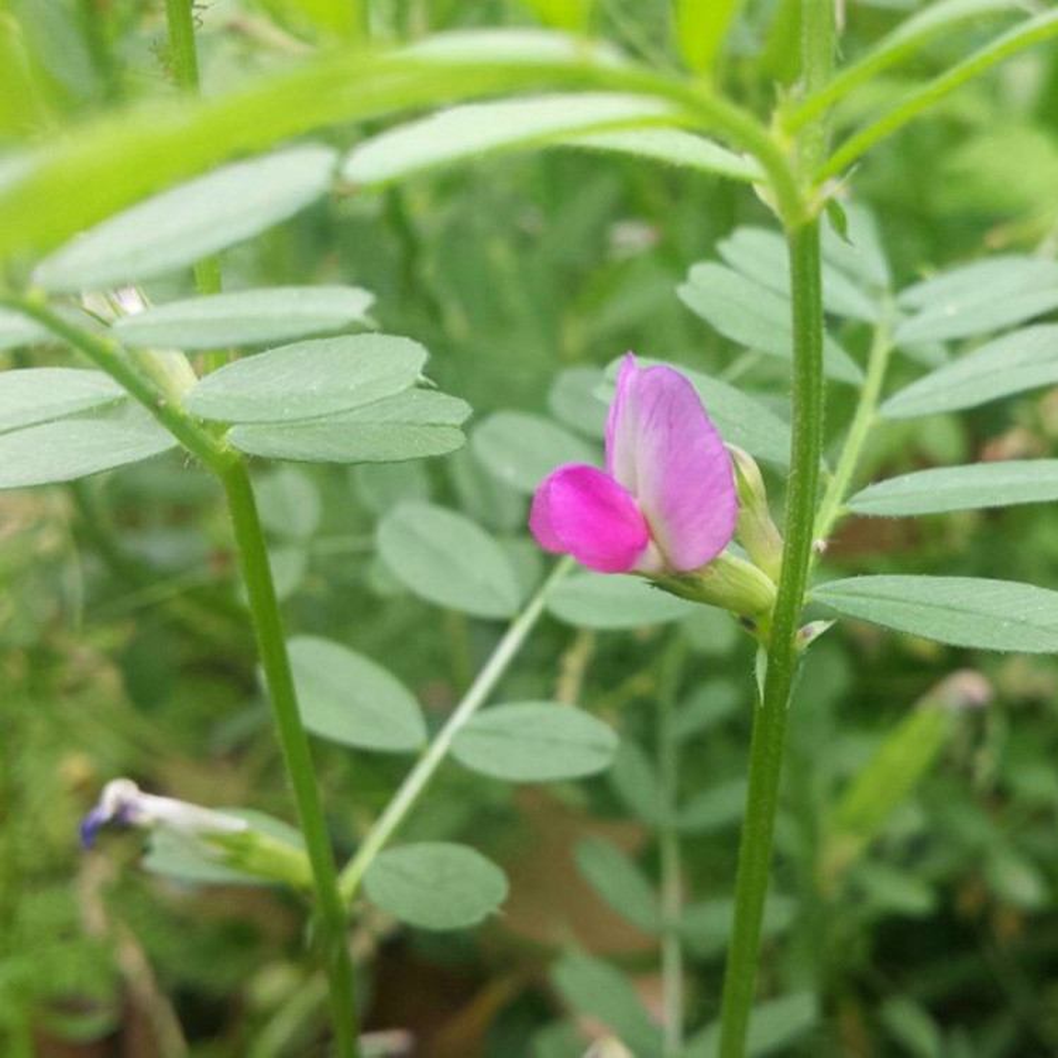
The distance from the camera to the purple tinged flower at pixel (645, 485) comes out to 18.4cm.
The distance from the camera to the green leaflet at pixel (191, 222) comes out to 14.9cm.
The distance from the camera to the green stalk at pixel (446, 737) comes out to 24.4cm.
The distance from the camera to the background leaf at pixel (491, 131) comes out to 14.5cm.
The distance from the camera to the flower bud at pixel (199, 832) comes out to 21.7cm.
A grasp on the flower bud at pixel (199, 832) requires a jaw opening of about 0.4cm.
